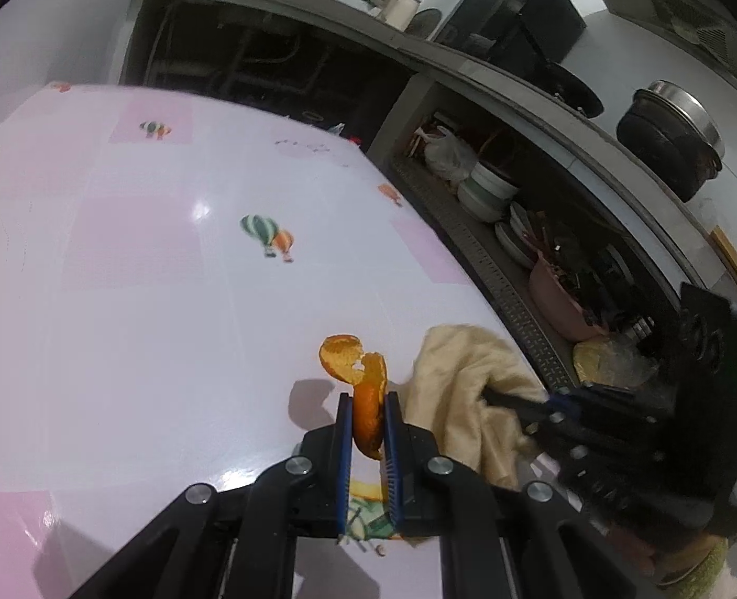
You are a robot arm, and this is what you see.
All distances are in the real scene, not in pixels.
<question>What's the straight distance from the spot at pixel (x=293, y=63) over to the spot at pixel (x=119, y=276)?</question>
<answer>Best guess: 135.5 cm.</answer>
<question>What's the straight distance from the spot at pixel (x=370, y=110) over to the spot at pixel (x=488, y=214)?</question>
<answer>Best guess: 89.4 cm.</answer>
<question>What's the straight distance from the spot at pixel (x=245, y=261) over to the spot at pixel (x=462, y=105)?</question>
<answer>Best guess: 106.7 cm.</answer>
<question>Camera-to-spot at pixel (x=315, y=464) range?</question>
<answer>Close to 7.3 cm.</answer>
<question>distance from camera to the spot at pixel (x=293, y=63)?</question>
<answer>The spot at pixel (x=293, y=63) sits about 105.6 cm away.</answer>
<question>i need the depth for the spot at pixel (x=488, y=214)</question>
<answer>Somewhere near 87.2 cm.</answer>
<question>What's the depth to the spot at pixel (x=370, y=110)?</question>
<answer>That's 136.9 cm.</answer>
